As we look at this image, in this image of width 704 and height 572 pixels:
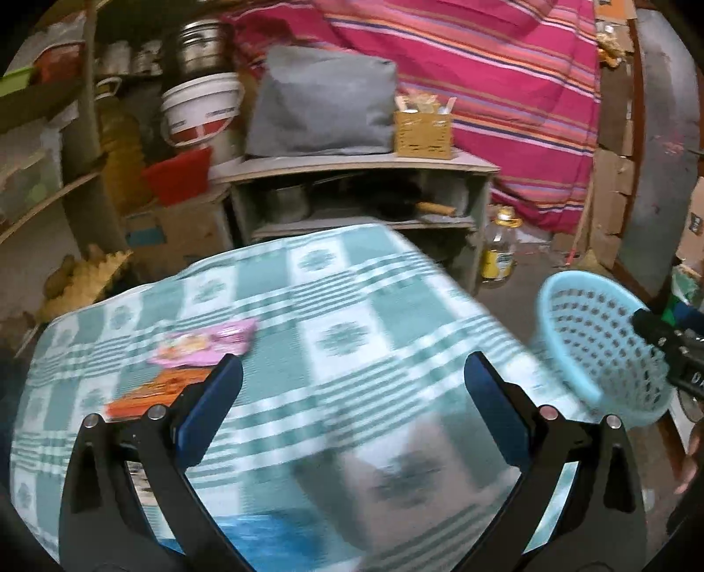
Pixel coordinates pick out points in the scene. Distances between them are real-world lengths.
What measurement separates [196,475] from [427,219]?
2.663 feet

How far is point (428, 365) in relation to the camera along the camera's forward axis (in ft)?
0.758

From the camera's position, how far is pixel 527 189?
1.054m

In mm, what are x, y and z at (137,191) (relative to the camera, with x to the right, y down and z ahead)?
(-707, -295, 654)

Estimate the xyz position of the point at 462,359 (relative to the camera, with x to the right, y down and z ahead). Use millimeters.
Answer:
(104, 74, 232)

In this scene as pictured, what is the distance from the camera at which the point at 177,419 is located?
6.0 cm

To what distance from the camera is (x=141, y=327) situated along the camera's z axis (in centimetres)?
28.5

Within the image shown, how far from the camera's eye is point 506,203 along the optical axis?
1.119 metres

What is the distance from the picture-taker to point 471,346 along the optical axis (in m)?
0.242

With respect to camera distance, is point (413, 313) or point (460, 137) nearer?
point (413, 313)

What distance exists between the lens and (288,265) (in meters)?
0.380

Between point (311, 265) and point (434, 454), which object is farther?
point (311, 265)

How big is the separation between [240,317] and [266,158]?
686mm

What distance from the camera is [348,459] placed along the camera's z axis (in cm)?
16.7

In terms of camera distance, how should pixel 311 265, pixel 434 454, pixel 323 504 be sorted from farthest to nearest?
1. pixel 311 265
2. pixel 434 454
3. pixel 323 504

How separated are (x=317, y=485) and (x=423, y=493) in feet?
0.244

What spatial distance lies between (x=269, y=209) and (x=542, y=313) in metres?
0.786

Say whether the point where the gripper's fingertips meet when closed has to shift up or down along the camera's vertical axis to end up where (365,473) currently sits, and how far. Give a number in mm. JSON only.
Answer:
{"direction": "down", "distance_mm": 102}

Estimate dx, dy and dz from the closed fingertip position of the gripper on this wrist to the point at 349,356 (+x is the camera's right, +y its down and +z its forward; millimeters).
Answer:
(-2, 36, 118)

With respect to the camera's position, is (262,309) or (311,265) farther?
(311,265)

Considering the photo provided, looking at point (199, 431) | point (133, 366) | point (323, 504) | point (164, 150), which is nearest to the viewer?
point (199, 431)

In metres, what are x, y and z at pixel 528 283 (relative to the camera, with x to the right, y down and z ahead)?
(0.839, 0.015, 1.095)

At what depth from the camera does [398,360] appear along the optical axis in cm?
24.0

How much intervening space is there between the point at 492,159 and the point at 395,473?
1.188 metres

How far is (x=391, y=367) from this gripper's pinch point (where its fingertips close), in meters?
0.118

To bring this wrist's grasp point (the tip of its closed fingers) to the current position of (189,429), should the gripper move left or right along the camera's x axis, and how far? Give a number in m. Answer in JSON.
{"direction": "left", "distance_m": 0.047}

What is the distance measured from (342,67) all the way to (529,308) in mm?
1115
